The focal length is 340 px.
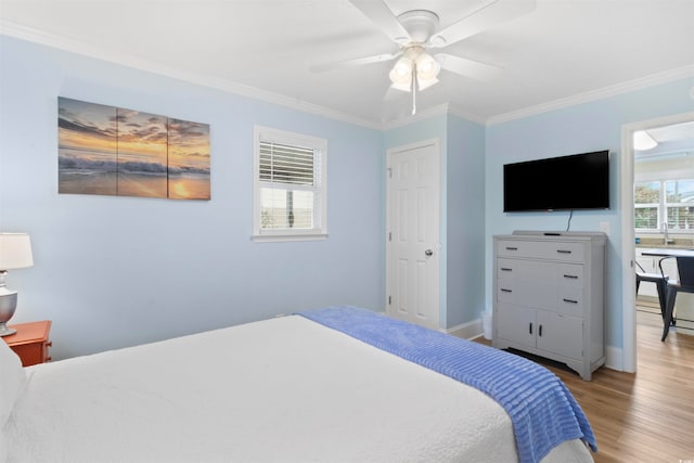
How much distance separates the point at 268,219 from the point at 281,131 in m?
0.85

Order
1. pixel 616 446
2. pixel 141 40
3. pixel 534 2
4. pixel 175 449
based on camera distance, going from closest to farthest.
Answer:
pixel 175 449 → pixel 534 2 → pixel 616 446 → pixel 141 40

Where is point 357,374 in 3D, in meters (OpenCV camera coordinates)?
(0.04, 0.56, 1.32)

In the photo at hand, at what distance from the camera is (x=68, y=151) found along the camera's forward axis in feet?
7.35

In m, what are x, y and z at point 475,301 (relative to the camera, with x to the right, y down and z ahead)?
(1.44, 0.79, 3.75)

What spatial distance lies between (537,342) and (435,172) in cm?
185

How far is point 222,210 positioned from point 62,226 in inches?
42.1

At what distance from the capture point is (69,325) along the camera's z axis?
88.6 inches

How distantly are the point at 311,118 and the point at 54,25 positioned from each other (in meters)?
1.99

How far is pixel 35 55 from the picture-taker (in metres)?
2.15

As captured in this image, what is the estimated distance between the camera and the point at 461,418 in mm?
1036

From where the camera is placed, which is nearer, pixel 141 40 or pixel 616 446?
pixel 616 446

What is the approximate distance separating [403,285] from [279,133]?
7.02 feet

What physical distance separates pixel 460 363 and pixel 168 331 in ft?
7.45

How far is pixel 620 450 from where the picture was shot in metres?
1.85

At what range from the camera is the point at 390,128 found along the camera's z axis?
13.0ft

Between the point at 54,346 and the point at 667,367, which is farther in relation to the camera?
the point at 667,367

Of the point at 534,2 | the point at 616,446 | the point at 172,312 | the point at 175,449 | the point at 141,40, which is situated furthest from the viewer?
the point at 172,312

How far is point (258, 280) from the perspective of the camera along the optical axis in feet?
10.2

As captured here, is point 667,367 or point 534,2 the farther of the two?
point 667,367

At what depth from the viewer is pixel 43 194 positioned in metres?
2.17

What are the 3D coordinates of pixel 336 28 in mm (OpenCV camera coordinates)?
(-63, -1243, 2057)

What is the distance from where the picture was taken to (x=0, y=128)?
2.04 meters
